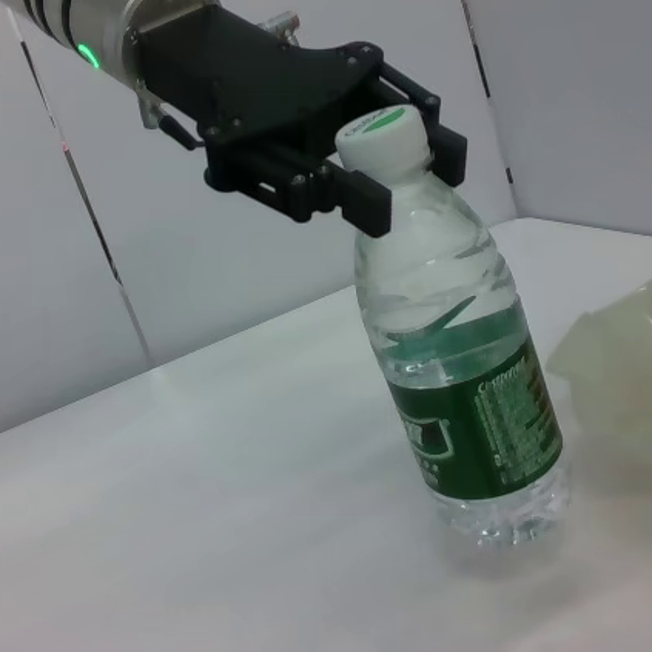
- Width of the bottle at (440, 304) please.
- The width of the bottle at (440, 304) is 6.1 centimetres.
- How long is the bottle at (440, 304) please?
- The object referred to as the bottle at (440, 304) is roughly 18.9 centimetres long.
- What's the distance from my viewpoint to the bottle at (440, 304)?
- Looking through the camera, the bottle at (440, 304) is about 36.0 centimetres away.
